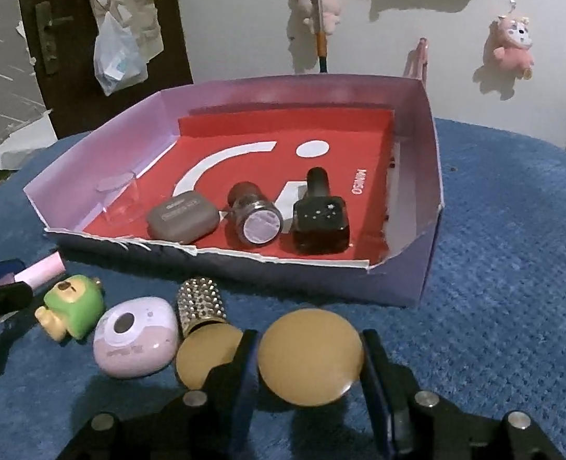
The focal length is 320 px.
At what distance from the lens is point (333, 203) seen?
201 millimetres

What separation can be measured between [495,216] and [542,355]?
0.398 ft

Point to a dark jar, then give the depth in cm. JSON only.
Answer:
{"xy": [254, 220], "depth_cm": 19.9}

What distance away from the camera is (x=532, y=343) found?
0.408 ft

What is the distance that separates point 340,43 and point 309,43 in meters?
0.127

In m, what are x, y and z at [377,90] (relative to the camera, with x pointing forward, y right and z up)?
(0.289, 0.091, 0.141)

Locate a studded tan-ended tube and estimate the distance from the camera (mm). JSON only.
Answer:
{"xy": [202, 314], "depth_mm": 147}

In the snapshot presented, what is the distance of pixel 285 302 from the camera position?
0.175m

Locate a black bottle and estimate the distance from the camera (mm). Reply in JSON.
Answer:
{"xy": [321, 215], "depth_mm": 195}

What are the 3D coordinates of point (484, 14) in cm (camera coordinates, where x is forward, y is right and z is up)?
(82.8, 73.3, 84.9)

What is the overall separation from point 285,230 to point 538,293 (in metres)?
0.175

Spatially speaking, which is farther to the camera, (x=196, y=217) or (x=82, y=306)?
(x=196, y=217)

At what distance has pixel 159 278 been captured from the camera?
0.669ft

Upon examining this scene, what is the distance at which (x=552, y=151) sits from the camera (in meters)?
0.286

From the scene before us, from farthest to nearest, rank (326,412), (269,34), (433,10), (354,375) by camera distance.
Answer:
(269,34)
(433,10)
(326,412)
(354,375)

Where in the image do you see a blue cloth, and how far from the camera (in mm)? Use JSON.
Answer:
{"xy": [543, 314], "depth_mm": 136}

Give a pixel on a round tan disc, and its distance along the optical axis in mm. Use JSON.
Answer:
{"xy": [311, 358], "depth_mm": 104}

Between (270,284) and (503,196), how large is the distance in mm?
209

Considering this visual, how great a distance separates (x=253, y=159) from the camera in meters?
0.312

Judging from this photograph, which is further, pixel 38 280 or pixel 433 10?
pixel 433 10

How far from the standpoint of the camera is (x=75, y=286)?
168mm

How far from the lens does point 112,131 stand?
309mm
